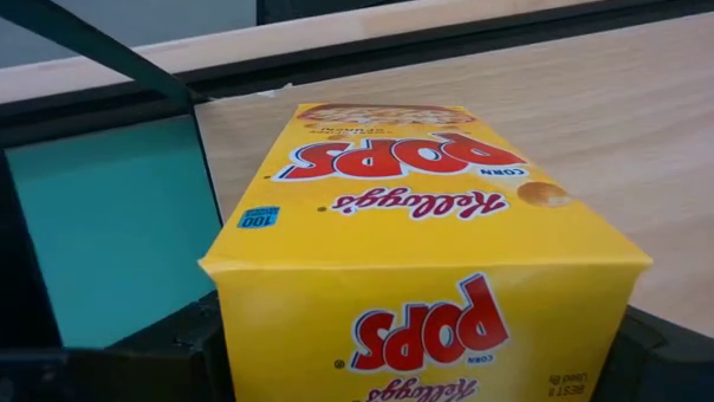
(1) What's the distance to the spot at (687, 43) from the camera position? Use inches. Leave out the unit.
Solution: 8.7
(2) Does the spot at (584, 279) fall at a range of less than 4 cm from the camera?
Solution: Nope.
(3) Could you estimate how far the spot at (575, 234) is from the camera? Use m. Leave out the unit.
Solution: 0.067
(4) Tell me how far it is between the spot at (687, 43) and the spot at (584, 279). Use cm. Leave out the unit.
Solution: 25.0
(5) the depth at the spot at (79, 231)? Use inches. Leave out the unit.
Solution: 9.0
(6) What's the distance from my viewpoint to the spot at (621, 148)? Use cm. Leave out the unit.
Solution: 21.7
